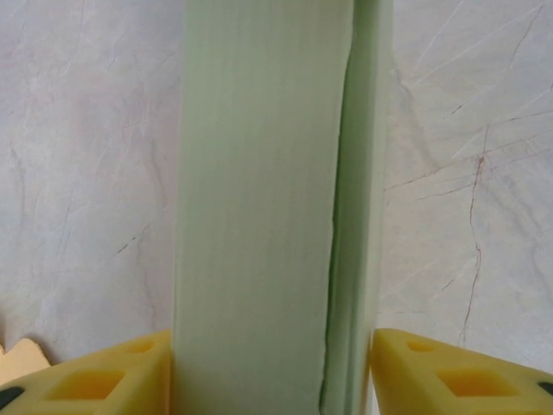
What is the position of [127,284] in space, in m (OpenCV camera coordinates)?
(-0.092, 0.048, 0.223)

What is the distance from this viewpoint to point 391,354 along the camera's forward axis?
0.079 meters

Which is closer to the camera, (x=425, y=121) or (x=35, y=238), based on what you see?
(x=425, y=121)

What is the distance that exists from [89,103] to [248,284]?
0.229m

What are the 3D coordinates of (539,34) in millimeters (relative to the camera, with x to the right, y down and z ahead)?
(102, -67, 139)

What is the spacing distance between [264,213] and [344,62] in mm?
31

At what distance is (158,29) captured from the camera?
0.220 metres

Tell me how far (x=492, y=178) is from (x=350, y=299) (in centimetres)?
11.1

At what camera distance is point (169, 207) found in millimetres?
212

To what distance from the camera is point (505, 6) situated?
0.144 meters

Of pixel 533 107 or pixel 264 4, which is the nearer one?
pixel 264 4

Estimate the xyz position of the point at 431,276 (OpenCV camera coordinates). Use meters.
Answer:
(0.065, 0.029, 0.152)

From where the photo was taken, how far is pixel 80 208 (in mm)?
243

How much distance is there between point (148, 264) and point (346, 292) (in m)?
0.176

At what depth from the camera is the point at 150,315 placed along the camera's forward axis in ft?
0.703

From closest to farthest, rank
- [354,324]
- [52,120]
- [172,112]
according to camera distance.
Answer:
1. [354,324]
2. [172,112]
3. [52,120]

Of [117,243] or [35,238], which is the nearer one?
[117,243]

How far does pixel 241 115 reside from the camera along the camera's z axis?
70 mm

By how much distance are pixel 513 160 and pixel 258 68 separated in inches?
4.73

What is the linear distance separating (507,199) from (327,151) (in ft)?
0.365

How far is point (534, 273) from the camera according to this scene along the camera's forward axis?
136 millimetres

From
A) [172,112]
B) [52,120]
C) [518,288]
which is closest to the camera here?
[518,288]

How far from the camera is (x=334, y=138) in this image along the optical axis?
6.6 cm
